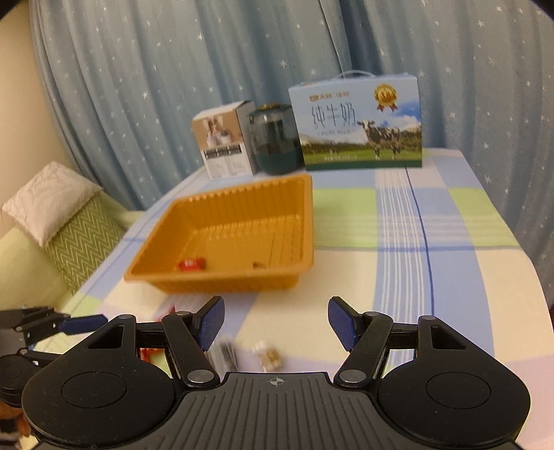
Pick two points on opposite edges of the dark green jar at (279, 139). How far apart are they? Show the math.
Physical size ≈ 11.3 cm
Opposite edges: (251, 145), (298, 135)
Apparent size = √((298 − 251)² + (145 − 135)²) = 48 px
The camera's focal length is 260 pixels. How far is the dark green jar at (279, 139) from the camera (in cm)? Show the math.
Distance from the camera = focal length × physical size ÷ apparent size = 260 × 11.3 ÷ 48 = 61.2 cm
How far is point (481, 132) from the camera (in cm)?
52.5
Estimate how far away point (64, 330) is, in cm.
17.6
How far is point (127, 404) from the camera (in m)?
0.041
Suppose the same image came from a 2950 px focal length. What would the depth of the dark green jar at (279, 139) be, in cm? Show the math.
Distance from the camera = focal length × physical size ÷ apparent size = 2950 × 11.3 ÷ 48 = 694.5 cm
